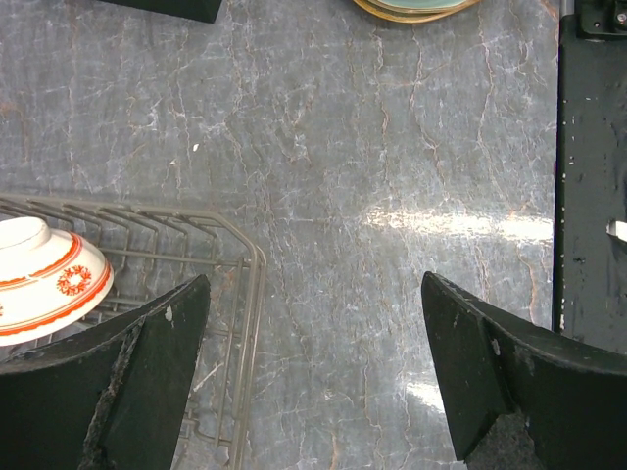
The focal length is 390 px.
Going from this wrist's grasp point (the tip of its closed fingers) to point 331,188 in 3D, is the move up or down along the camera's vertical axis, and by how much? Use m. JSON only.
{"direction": "up", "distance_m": 0.065}

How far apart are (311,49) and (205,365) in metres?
0.33

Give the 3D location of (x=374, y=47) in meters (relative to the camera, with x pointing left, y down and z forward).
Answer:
(-0.057, -0.194, 0.392)

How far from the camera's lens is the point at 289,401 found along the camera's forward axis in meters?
0.34

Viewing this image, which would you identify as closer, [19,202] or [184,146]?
[19,202]

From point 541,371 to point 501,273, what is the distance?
0.31m

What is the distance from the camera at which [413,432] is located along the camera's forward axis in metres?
0.33

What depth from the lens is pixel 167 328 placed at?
109 millimetres

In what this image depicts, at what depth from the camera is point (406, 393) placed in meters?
0.34

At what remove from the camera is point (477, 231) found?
35.7 cm

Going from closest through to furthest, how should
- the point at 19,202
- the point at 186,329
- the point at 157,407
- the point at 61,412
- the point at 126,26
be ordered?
the point at 61,412 < the point at 157,407 < the point at 186,329 < the point at 19,202 < the point at 126,26

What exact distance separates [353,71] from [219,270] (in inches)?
9.40

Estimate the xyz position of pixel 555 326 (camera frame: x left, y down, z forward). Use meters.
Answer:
(-0.212, 0.081, 0.340)

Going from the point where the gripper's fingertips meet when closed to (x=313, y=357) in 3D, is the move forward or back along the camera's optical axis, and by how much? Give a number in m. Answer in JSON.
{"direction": "forward", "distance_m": 0.197}

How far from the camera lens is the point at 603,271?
1.127 ft

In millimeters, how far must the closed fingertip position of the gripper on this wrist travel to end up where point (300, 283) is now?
210

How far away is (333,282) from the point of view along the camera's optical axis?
0.36 m

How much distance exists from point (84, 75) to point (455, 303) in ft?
1.49

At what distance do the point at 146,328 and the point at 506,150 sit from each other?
36.8 centimetres

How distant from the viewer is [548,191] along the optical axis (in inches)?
14.16

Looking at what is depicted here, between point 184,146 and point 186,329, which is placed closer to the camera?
point 186,329

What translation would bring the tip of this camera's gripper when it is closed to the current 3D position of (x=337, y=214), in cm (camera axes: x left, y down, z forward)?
(-1.9, -3.9, 21.7)

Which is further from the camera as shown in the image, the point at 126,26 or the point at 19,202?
the point at 126,26

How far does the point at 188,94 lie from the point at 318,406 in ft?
1.09

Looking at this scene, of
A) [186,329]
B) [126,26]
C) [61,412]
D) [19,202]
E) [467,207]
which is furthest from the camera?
[126,26]

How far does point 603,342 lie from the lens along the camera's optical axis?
0.33 meters

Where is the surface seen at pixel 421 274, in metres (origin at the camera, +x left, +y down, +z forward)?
(-0.094, 0.035, 0.353)
